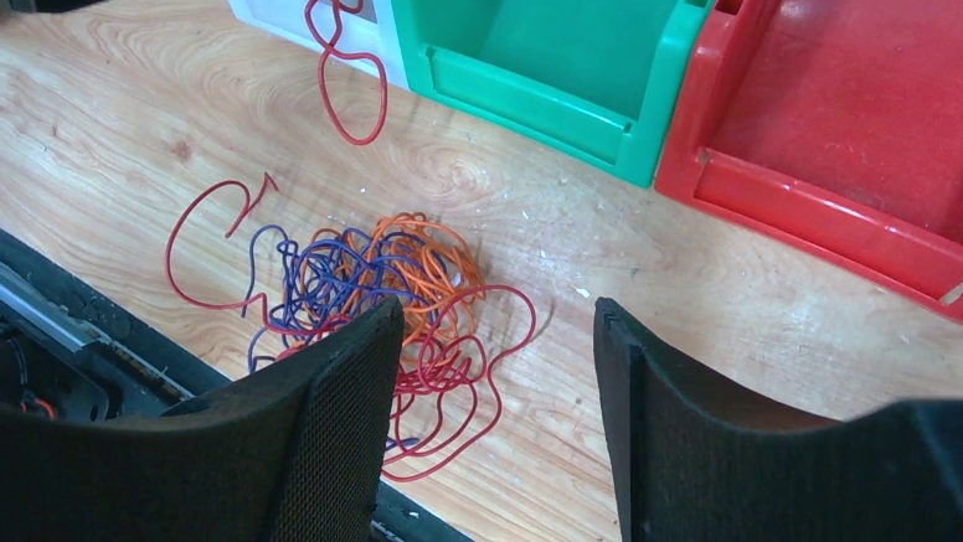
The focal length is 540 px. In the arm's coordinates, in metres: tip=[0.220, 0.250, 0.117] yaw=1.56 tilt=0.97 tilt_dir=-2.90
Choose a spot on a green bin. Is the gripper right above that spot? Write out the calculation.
Green bin: at (550, 30)
Going straight down, the gripper lands at: (585, 297)
Offset right in the image: about -0.015 m
Offset up in the image: about 0.128 m
Image right, in the arm's axes = (cos(yaw), sin(yaw)) = (cos(1.56), sin(1.56)) = (0.011, 1.000)
Image up, in the arm's axes = (-sin(yaw), cos(yaw)) = (-1.000, 0.011)
Move = offset right * image right + offset up * image up = -0.015 * (0.011, 1.000) + 0.128 * (-1.000, 0.011) = (-0.128, -0.014) m
Target = tip + move = (0.220, 0.250) + (-0.128, -0.014) = (0.092, 0.236) m
Distance to move = sqrt((-0.128)^2 + (-0.014)^2) = 0.129 m
Lined up (within 0.02 m)? 0.129 >= 0.02, so no
